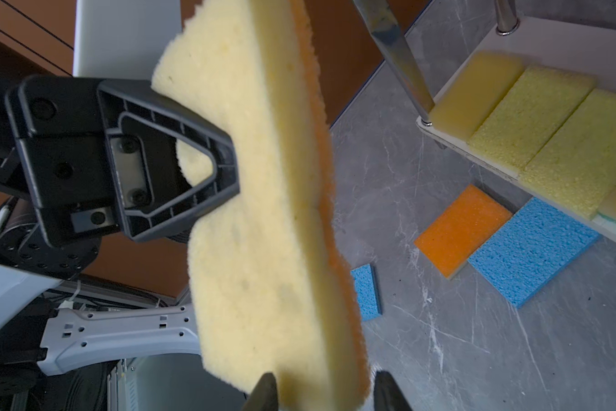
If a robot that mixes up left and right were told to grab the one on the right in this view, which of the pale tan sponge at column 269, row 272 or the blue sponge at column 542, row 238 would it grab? the pale tan sponge
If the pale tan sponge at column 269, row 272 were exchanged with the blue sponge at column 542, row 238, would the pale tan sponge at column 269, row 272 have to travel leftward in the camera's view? no
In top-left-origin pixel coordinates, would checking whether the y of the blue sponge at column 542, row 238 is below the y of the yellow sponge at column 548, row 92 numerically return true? no
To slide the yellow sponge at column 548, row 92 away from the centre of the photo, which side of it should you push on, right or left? left
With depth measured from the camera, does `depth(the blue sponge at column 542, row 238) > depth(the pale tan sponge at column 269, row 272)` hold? yes
